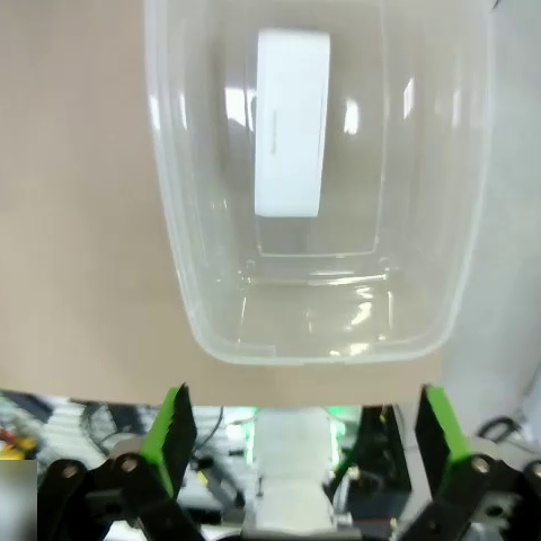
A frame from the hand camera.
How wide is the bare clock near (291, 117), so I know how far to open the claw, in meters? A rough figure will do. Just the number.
0.05
